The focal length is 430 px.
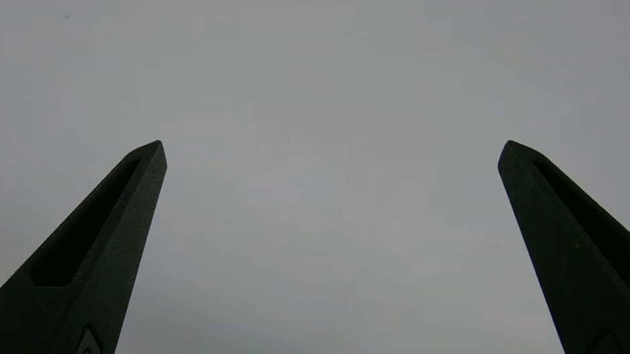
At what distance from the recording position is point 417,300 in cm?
28.7

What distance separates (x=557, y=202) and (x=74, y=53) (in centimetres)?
31.7

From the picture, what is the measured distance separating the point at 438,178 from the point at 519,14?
0.147 metres

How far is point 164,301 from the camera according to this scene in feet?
0.884

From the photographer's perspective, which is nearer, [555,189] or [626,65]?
[555,189]

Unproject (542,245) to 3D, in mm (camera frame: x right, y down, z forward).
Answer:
(53, 16, 104)

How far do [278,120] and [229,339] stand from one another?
0.486 feet

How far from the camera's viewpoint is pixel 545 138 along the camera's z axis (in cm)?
31.6

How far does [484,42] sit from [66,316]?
33.3 centimetres

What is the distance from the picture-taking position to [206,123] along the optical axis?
0.979 ft

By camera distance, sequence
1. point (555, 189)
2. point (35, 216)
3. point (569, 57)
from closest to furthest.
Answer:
point (555, 189) < point (35, 216) < point (569, 57)

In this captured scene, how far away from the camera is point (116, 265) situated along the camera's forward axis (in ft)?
0.297

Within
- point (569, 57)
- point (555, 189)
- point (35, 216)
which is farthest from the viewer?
point (569, 57)

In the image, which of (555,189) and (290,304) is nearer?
(555,189)

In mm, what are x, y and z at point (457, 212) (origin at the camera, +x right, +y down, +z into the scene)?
(96, 24, 301)

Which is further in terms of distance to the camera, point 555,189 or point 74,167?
point 74,167

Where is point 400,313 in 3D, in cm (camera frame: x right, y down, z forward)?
(5.5, 8.8, 28.5)

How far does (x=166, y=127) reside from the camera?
0.293 meters

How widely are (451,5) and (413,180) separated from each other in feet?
0.464

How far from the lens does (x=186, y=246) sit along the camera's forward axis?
10.99 inches

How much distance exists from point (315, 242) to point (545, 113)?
0.191 meters

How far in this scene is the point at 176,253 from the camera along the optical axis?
0.909ft

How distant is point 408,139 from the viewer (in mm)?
309
